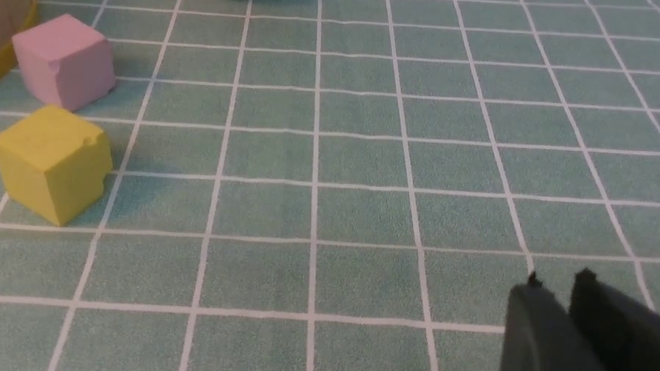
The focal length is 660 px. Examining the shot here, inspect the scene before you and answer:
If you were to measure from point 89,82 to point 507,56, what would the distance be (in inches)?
10.15

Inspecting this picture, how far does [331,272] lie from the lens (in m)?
0.294

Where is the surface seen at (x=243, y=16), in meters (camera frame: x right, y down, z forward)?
(-0.059, -0.115, 0.448)

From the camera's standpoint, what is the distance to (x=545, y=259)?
0.310 metres

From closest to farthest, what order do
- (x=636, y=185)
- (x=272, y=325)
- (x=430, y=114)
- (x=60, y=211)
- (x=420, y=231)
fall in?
(x=272, y=325) → (x=60, y=211) → (x=420, y=231) → (x=636, y=185) → (x=430, y=114)

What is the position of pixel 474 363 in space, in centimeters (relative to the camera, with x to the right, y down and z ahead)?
(5.7, 7.0, 26.6)

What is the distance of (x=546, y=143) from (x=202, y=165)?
18.7 centimetres

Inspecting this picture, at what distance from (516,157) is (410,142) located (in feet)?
0.185

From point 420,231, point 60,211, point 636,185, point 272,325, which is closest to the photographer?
point 272,325

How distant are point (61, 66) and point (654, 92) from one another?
0.344m

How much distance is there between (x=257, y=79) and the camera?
39.6 cm

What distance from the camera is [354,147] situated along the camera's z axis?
0.356 metres

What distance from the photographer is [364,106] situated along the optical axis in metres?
0.384

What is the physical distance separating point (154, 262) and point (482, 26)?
0.286 metres

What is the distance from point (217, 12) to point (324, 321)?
0.257 m

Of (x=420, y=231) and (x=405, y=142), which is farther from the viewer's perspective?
(x=405, y=142)

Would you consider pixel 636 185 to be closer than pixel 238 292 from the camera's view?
No

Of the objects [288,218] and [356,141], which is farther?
[356,141]

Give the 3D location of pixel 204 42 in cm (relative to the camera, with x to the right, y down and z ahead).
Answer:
(-8.0, -9.1, 42.0)

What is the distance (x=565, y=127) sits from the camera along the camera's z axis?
15.07 inches

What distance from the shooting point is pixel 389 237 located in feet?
1.023

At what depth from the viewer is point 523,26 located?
18.23 inches

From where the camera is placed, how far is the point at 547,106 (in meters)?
0.396
